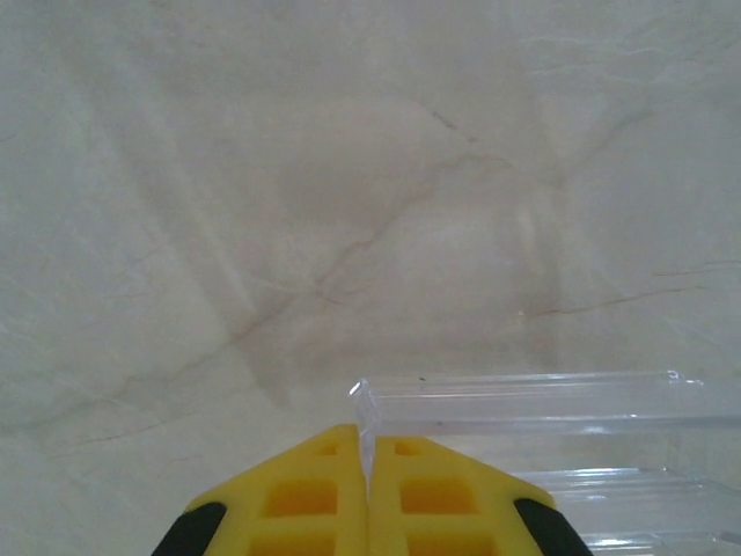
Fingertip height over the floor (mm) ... 64
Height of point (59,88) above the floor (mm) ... 0
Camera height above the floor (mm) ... 149
